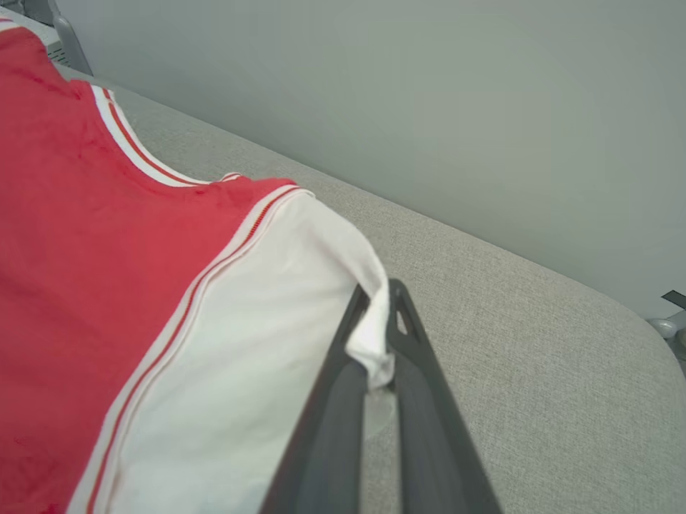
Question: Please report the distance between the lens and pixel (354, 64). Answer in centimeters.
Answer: 43.7 cm

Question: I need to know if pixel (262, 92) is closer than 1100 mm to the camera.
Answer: yes

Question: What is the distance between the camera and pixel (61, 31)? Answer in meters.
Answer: 0.699 m

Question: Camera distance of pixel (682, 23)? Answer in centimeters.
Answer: 25.3 cm

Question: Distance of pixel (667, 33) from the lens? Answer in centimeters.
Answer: 26.2 cm

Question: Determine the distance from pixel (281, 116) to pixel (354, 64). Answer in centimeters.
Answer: 17.1 cm

